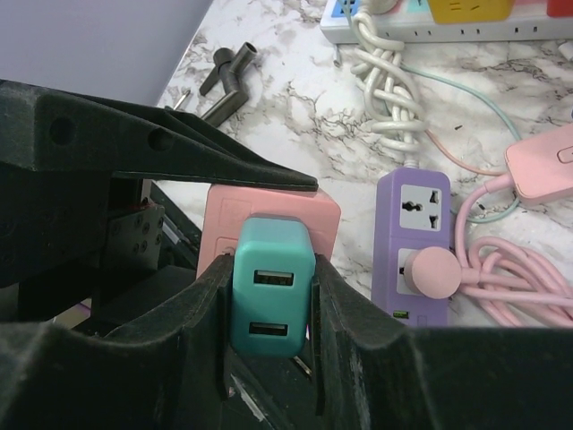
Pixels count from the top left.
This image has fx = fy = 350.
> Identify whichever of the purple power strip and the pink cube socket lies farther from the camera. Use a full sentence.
Comparing the purple power strip with the pink cube socket, the object at greater depth is the purple power strip.
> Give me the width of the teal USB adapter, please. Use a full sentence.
For the teal USB adapter, the width is 2.5 cm.
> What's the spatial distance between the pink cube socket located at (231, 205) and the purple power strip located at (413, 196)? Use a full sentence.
A straight line from the pink cube socket located at (231, 205) to the purple power strip located at (413, 196) would be 17.1 cm long.
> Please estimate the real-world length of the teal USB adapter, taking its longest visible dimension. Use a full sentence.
The physical length of the teal USB adapter comes to roughly 5.1 cm.
